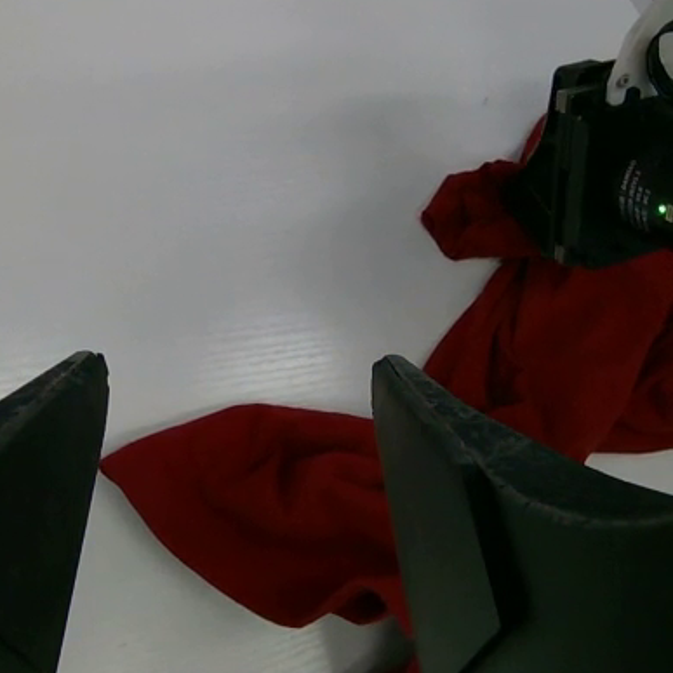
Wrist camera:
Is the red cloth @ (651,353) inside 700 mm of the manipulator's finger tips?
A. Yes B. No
A.
